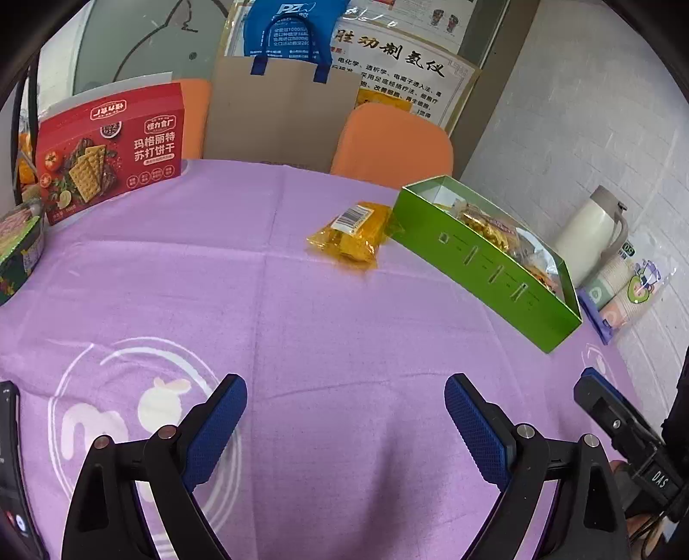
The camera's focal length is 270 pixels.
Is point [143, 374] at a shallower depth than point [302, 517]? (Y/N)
N
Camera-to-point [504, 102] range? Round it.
approximately 0.71m
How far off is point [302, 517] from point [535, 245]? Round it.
approximately 0.43m
